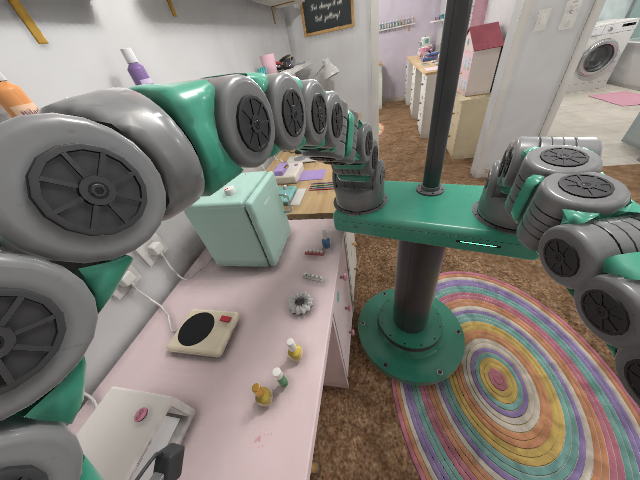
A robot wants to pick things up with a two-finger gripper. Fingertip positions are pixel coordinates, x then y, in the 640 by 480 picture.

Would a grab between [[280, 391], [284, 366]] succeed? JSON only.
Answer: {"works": true}

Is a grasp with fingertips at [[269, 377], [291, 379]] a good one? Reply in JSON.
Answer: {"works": true}

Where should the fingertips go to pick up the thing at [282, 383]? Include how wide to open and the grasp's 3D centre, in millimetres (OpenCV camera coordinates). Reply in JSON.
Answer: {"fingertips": [[273, 385], [288, 371]], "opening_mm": 38, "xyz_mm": [-81, 287, 485]}

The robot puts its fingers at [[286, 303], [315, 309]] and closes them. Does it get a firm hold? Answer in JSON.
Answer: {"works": true}

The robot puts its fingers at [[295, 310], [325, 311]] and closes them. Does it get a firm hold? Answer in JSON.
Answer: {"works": false, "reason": "finger_hits_object"}

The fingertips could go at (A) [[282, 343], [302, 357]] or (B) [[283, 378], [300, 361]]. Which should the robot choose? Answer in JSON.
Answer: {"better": "A", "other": "misses"}

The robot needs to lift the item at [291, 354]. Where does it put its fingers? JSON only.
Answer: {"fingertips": [[282, 352], [305, 347]]}

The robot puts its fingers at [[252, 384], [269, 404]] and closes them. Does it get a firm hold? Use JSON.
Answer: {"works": true}

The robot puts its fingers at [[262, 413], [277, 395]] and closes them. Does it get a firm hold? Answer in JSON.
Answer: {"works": false, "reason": "misses"}

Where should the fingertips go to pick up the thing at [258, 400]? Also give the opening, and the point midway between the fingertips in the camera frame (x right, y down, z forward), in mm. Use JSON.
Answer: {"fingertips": [[254, 402], [269, 386]], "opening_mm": 37, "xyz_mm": [-115, 306, 464]}

